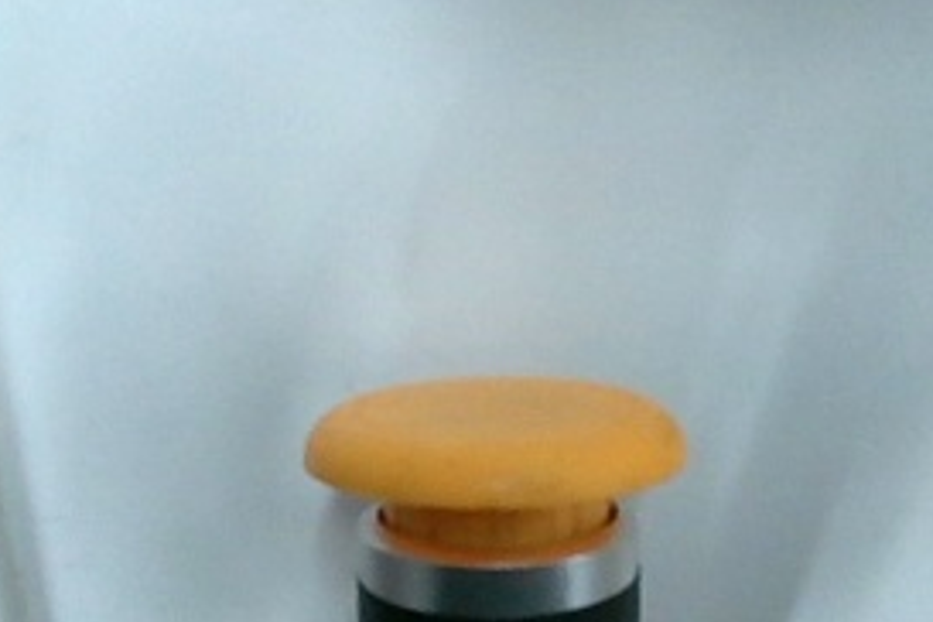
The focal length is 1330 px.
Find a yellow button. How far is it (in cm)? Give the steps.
Position in the image: (476, 463)
Endpoints: (309, 464), (678, 464)
Apparent size = 678 − 309 = 369 px
Actual size ≈ 4.0 cm
Depth = focal length × actual size / apparent size = 1330 × 4.0 / 369 = 14.4 cm
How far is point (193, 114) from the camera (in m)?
0.20
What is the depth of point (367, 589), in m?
0.14
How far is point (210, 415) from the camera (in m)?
0.20
